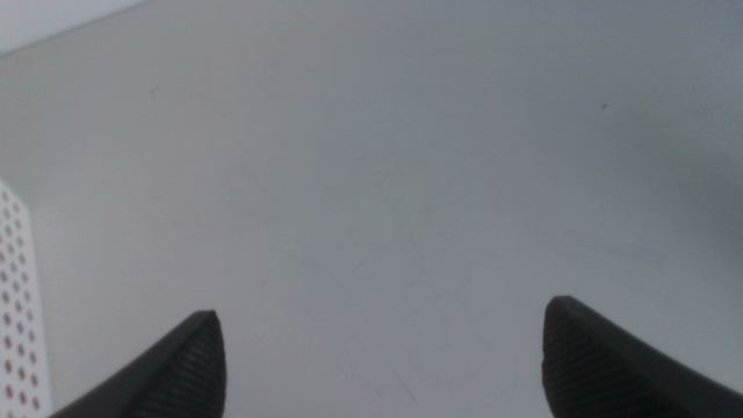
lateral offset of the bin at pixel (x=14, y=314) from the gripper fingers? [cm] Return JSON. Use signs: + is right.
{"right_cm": -23.3}
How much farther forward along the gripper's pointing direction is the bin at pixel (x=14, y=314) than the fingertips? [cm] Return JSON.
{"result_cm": 19.2}
